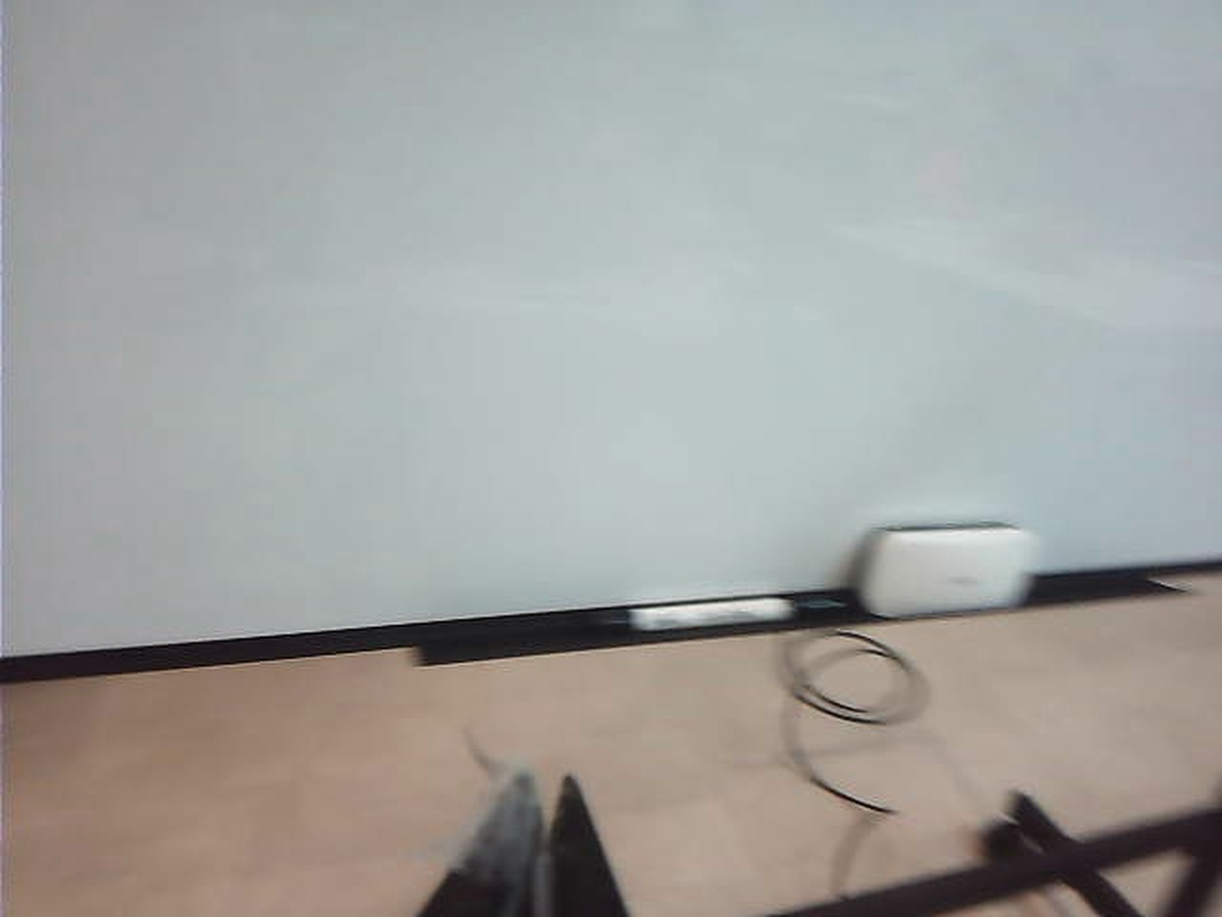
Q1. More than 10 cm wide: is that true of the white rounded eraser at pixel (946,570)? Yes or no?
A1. no

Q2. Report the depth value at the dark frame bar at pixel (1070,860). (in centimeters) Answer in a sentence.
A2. Seen from the camera, the dark frame bar at pixel (1070,860) lies at a depth of 86.5 cm.

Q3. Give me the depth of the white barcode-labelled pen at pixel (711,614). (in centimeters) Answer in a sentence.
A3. Relative to the camera, the white barcode-labelled pen at pixel (711,614) sits at a depth of 56.5 cm.

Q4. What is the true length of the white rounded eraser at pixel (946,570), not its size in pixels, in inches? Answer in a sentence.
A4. Judging from the image, the white rounded eraser at pixel (946,570) is about 5.2 in long.

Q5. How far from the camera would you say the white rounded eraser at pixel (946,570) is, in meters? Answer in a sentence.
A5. The camera sees the white rounded eraser at pixel (946,570) at a depth of 0.594 m.

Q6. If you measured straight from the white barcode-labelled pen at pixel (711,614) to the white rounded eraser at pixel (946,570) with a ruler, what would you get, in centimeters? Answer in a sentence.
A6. In the real scene, the white barcode-labelled pen at pixel (711,614) and the white rounded eraser at pixel (946,570) are separated by 16.7 cm, point to point.

